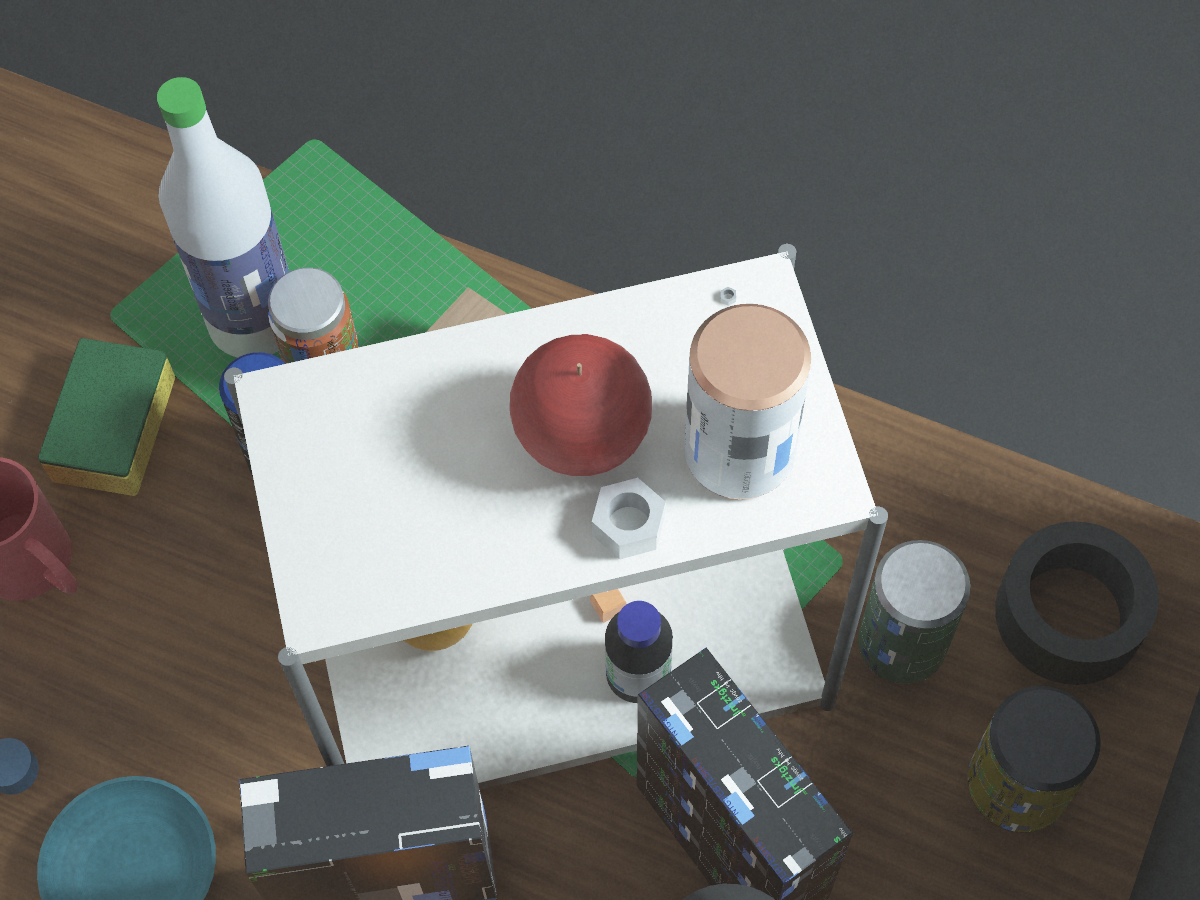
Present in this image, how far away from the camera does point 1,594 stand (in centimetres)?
151.3

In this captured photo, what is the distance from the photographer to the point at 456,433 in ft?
3.94

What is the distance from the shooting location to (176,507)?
1554 millimetres

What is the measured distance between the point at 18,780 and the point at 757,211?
1.25 m

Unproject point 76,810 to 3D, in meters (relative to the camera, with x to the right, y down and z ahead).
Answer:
(-0.372, 0.256, 1.425)

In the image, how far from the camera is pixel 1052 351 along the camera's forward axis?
7.573 feet

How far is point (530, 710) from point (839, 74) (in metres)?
1.27

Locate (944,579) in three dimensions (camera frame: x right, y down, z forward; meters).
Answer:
(0.238, 0.090, 1.387)

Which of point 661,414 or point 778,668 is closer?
point 661,414

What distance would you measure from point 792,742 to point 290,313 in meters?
0.49

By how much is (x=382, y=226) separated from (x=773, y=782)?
642mm

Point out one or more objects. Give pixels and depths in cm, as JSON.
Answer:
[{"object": "nut", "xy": [622, 499], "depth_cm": 116.8}, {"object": "can", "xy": [745, 400], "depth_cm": 107.2}]

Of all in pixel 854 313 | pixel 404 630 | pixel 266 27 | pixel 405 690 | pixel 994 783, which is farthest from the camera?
pixel 266 27

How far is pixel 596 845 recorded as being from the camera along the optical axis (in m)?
1.43

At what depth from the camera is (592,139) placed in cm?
244.7

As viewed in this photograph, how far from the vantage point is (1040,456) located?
2249 mm

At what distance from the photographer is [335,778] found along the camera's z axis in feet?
4.11

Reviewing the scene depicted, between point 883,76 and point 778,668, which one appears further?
point 883,76
